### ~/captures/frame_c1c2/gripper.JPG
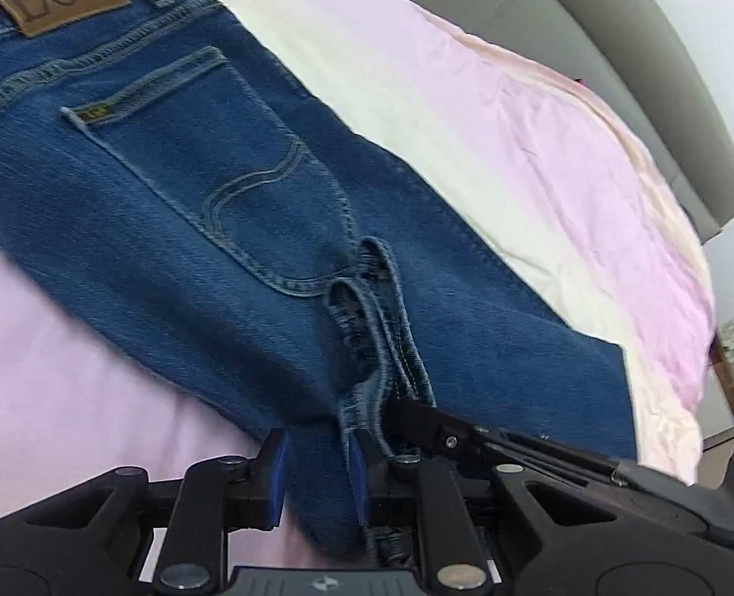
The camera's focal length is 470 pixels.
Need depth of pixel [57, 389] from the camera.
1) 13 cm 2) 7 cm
1
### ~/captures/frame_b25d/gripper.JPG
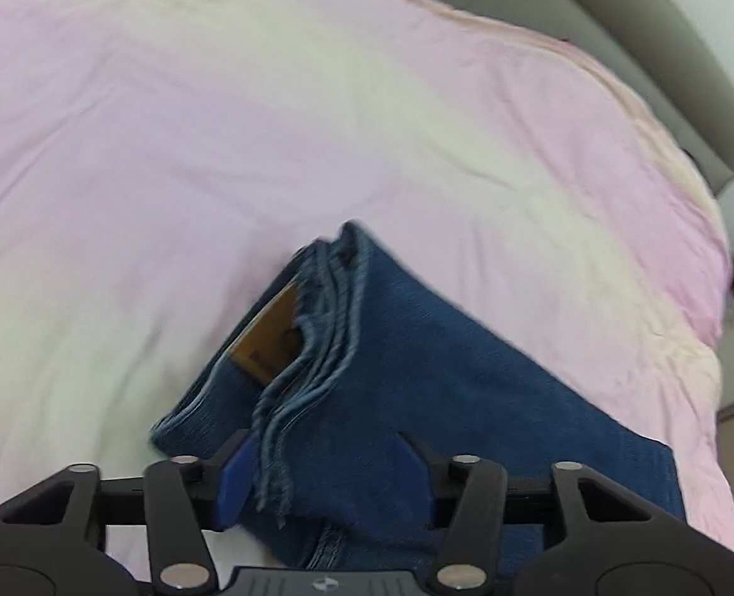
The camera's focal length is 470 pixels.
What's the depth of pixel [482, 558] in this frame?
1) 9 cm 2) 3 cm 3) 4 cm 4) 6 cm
4
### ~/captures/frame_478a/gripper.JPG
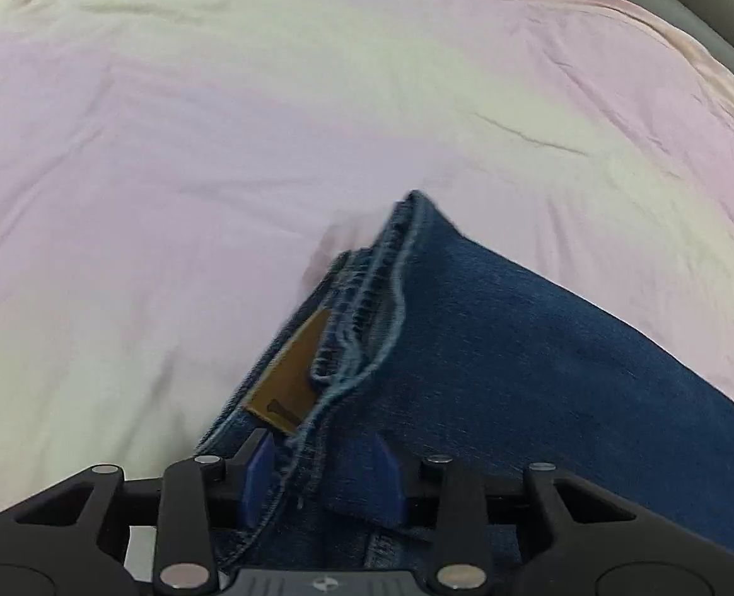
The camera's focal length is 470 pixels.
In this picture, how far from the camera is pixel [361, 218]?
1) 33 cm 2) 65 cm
1
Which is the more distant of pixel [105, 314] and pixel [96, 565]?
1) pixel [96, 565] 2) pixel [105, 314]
2
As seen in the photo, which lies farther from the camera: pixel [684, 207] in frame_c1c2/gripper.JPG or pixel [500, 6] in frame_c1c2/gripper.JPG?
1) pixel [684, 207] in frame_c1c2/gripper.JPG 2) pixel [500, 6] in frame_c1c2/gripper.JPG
1
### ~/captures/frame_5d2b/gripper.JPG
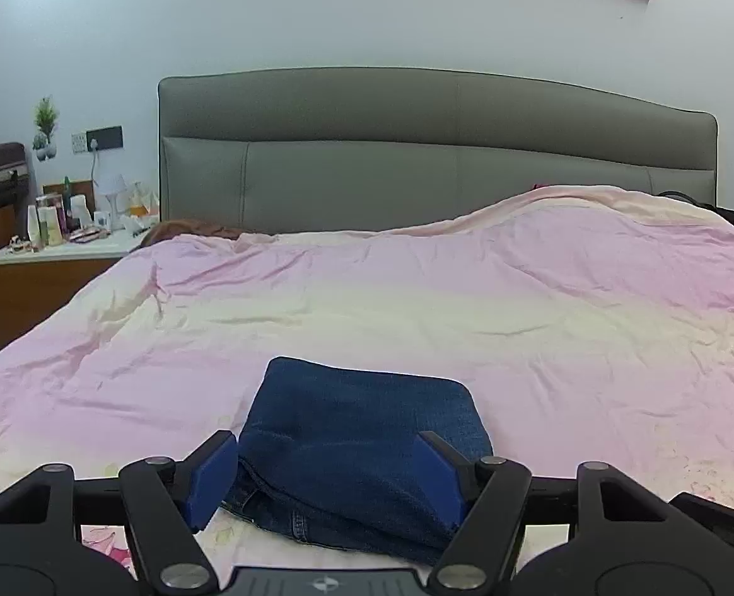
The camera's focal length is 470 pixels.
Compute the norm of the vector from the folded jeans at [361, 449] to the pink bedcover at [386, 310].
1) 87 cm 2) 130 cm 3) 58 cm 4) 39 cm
4
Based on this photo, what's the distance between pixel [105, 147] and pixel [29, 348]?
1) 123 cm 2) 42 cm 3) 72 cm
1
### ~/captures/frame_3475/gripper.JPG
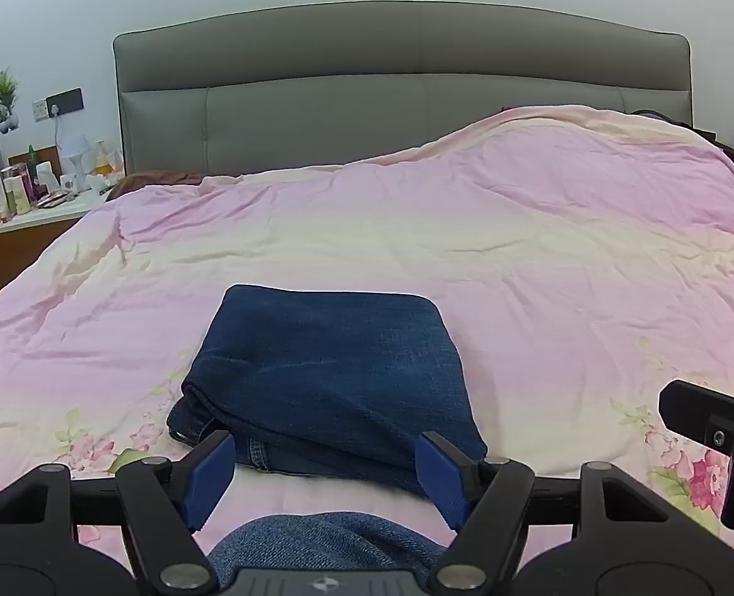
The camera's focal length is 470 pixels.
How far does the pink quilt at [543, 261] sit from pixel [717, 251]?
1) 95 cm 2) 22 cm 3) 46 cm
3
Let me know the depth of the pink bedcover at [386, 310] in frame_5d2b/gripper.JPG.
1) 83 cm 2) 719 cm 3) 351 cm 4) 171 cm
1
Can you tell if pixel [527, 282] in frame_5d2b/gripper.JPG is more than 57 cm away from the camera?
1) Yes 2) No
1
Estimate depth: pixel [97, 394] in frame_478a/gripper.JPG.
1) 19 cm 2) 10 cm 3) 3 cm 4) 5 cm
1
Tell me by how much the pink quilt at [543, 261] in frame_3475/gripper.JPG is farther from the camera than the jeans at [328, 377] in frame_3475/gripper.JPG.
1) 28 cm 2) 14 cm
1
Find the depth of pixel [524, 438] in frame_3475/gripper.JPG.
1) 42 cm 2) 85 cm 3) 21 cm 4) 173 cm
1
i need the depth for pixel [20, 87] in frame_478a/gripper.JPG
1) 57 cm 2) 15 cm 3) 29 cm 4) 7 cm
3
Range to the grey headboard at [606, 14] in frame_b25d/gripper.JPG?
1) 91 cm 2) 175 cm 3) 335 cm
1
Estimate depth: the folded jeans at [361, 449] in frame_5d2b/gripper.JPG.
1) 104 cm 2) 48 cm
2
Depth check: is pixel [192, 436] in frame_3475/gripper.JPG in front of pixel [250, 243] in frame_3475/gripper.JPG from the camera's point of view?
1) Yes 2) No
1
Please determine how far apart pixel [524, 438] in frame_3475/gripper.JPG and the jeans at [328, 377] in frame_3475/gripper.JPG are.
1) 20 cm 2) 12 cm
1
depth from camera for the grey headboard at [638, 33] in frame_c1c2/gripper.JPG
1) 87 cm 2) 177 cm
1
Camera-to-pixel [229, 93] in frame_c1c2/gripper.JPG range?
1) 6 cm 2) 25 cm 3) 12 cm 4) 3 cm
2
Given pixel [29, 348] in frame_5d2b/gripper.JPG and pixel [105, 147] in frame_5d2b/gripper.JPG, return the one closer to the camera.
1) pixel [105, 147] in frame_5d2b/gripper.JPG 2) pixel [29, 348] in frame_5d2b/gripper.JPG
2
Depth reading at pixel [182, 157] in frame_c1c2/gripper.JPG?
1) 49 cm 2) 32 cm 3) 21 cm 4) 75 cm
3
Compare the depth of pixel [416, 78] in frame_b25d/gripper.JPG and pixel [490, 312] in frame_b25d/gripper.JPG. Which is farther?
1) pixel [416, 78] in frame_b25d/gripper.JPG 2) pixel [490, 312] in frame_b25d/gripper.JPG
1
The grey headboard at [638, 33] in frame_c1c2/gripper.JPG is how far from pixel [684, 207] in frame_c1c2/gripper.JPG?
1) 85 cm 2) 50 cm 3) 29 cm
2
